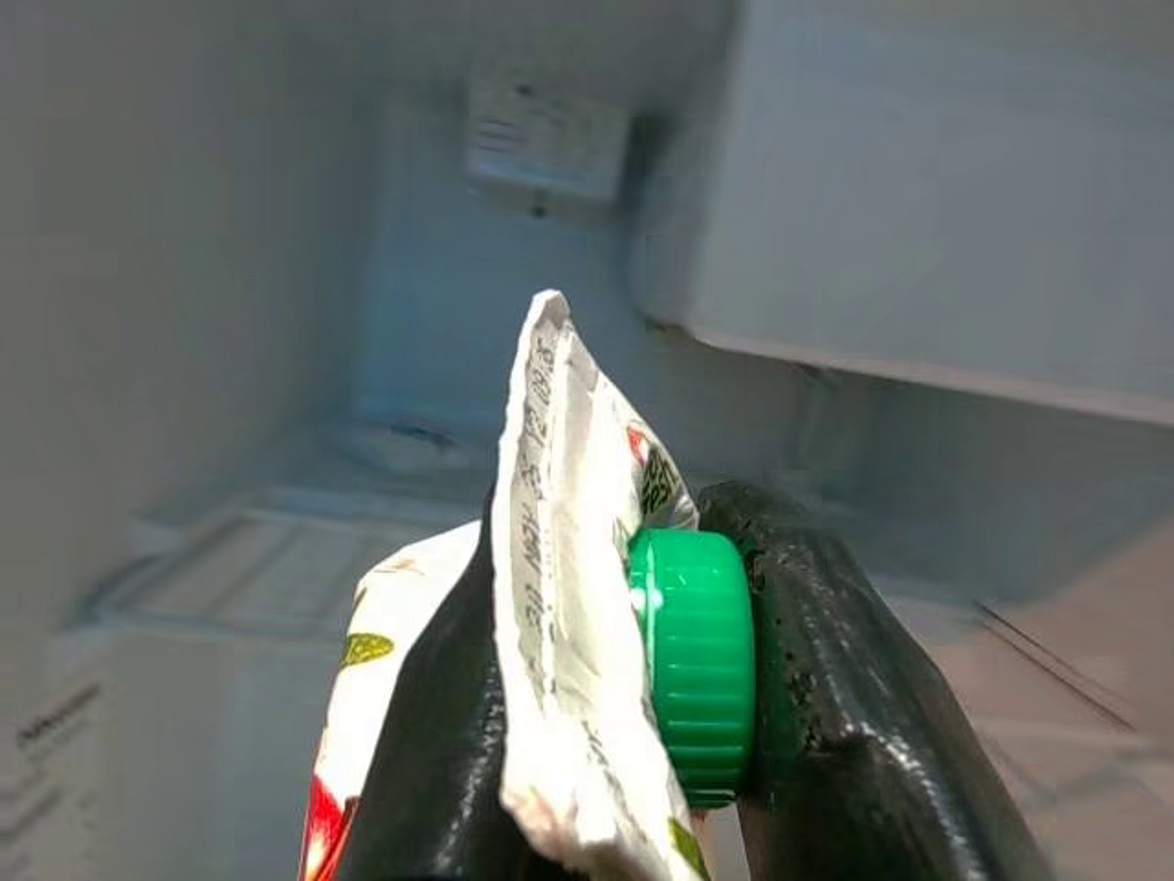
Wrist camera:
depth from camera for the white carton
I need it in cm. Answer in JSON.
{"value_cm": 6.9}

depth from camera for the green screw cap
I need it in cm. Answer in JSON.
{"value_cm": 6.8}

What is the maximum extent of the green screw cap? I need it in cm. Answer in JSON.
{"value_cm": 2.7}

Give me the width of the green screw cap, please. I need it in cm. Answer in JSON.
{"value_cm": 1.0}

